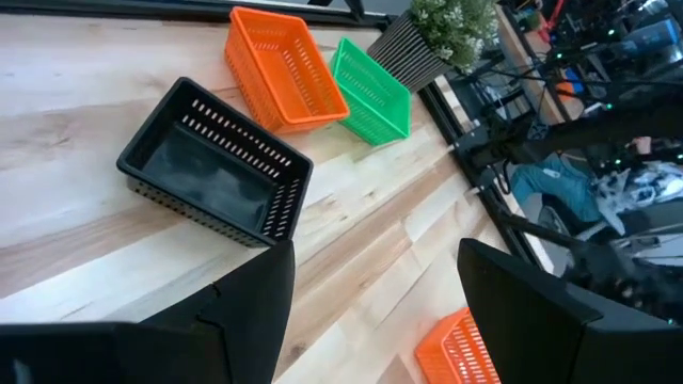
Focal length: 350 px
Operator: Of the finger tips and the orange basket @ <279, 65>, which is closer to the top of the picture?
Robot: the orange basket @ <279, 65>
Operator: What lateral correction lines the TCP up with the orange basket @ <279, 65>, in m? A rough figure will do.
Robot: left by 0.10
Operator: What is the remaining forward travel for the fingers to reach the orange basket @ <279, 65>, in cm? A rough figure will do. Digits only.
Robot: 43
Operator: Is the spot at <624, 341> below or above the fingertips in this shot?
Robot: below
